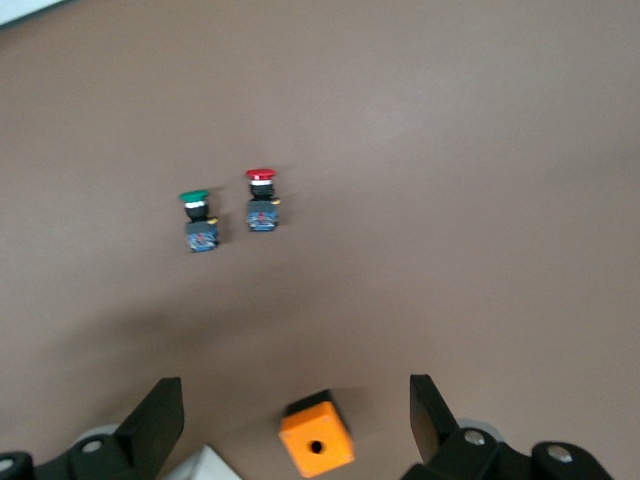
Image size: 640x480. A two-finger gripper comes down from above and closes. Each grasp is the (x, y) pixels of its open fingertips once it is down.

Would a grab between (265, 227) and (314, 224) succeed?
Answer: No

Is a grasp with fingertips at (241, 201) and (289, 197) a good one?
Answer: Yes

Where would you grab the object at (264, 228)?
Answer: [[244, 199], [287, 200]]

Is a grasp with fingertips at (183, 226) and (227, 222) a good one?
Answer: Yes

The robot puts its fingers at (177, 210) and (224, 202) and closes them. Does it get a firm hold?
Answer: Yes

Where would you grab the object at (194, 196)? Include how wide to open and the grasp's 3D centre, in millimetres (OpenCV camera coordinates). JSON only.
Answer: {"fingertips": [[183, 222], [226, 217]], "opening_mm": 59, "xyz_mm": [-158, -29, 519]}

